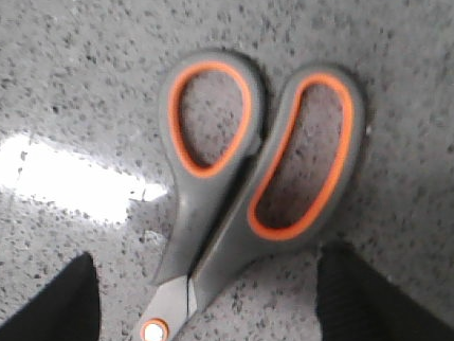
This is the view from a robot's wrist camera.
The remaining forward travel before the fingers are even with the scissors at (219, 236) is 8 cm.
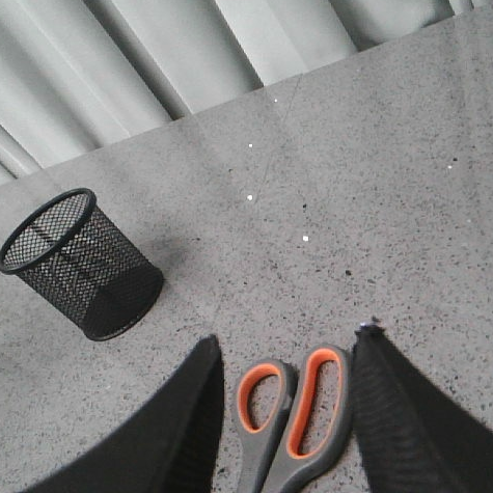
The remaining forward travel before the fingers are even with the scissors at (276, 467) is 11 cm.
